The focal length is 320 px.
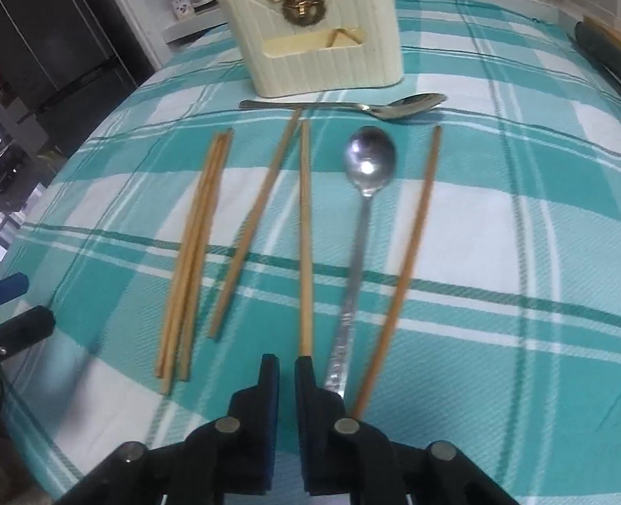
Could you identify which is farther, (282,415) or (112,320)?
(112,320)

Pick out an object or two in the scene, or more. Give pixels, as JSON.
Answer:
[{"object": "tall dark refrigerator", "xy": [34, 29]}]

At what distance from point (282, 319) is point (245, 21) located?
0.856 ft

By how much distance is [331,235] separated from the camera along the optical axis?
182 millimetres

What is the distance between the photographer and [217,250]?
0.627 feet

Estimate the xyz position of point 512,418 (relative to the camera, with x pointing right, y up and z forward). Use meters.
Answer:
(0.093, -0.071, 0.104)

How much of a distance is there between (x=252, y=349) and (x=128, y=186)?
227 mm

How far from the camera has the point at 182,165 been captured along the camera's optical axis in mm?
266

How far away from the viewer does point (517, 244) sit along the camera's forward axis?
15.2cm

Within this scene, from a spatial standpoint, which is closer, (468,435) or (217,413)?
(468,435)

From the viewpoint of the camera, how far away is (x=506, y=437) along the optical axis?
100mm

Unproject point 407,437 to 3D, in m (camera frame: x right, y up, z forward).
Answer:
(0.043, -0.077, 0.112)

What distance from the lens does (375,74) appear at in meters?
0.261

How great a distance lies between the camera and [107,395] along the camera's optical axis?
147mm

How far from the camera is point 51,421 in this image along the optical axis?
0.139 m

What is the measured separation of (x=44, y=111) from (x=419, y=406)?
5.544 ft

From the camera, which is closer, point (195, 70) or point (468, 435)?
point (468, 435)

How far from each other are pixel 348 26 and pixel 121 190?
267 mm
